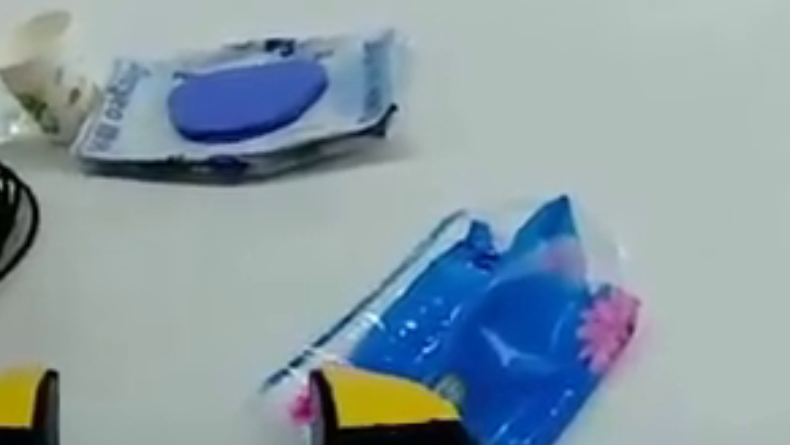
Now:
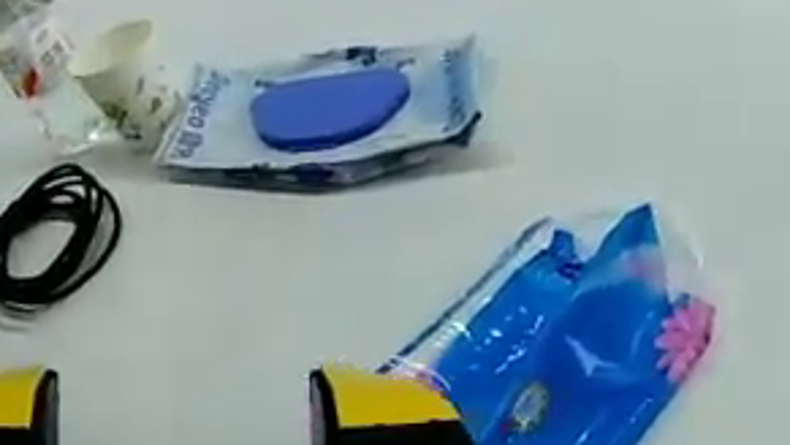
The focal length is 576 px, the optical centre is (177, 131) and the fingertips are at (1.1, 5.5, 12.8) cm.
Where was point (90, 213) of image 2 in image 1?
[8, 205]
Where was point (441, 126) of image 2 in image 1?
[357, 117]
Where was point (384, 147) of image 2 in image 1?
[299, 139]
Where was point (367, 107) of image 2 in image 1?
[285, 98]
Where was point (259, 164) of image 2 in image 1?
[174, 156]
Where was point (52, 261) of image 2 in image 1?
out of view
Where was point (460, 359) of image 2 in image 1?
[374, 351]
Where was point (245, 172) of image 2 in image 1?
[161, 164]
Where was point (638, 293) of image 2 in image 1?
[557, 285]
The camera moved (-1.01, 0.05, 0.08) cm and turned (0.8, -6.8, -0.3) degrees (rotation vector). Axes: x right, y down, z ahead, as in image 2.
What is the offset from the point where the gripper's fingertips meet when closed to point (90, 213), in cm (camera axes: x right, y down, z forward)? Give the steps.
Same point in image 1: (8, 205)
Lens distortion: too large to triangulate
Depth by eye ≈ 37.9 cm
Right of the camera = (x − centre x) × depth ÷ focal length = (90 − 177) × 37.9 ÷ 576 = -5.7 cm
Down from the camera = (y − centre y) × depth ÷ focal length = (213 − 131) × 37.9 ÷ 576 = 5.4 cm
Offset = (right, down, depth) − fingertips = (-5.7, 5.4, 37.9) − (1.1, 5.5, 12.8) = (-6.8, -0.1, 25.1) cm
Between the fingers? no
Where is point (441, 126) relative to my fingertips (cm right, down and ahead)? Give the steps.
Same point in image 1: (357, 117)
Lens distortion: too large to triangulate
Depth by eye ≈ 29.4 cm
Right of the camera ≈ 14.5 cm
Down from the camera ≈ -0.3 cm
Offset = (right, down, depth) − fingertips = (14.5, -0.3, 29.4) − (1.1, 5.5, 12.8) = (13.4, -5.8, 16.6) cm
Between the fingers? no
